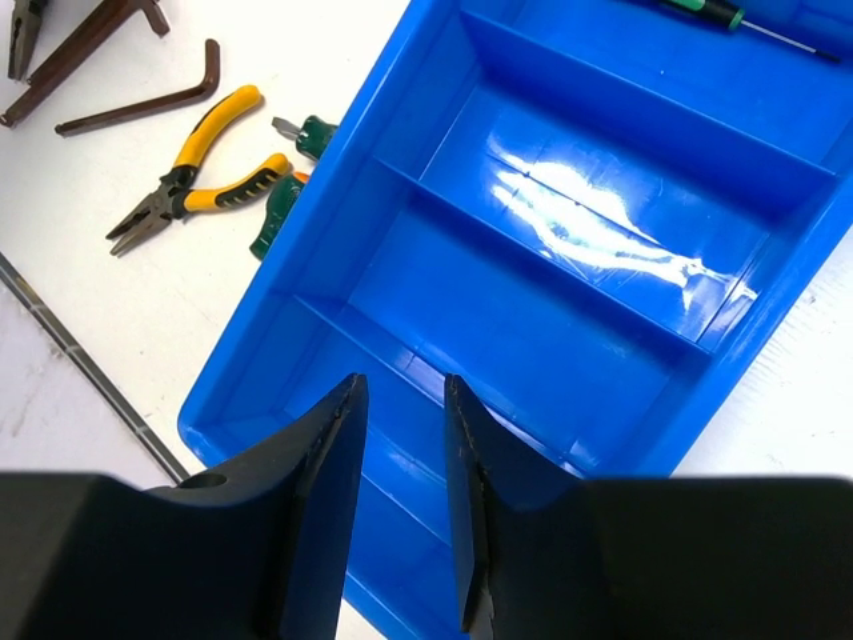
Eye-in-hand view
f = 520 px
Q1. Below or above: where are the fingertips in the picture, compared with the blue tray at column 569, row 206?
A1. The fingertips appear below the blue tray at column 569, row 206 in the picture.

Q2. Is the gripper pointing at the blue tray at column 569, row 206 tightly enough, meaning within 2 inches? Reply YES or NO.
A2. NO

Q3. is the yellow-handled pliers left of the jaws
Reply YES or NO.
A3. YES

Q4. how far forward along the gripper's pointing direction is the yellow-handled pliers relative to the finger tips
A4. Something like 8.7 inches.

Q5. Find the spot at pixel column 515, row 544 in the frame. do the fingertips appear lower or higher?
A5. In the frame, the fingertips appear higher than the spot at pixel column 515, row 544.

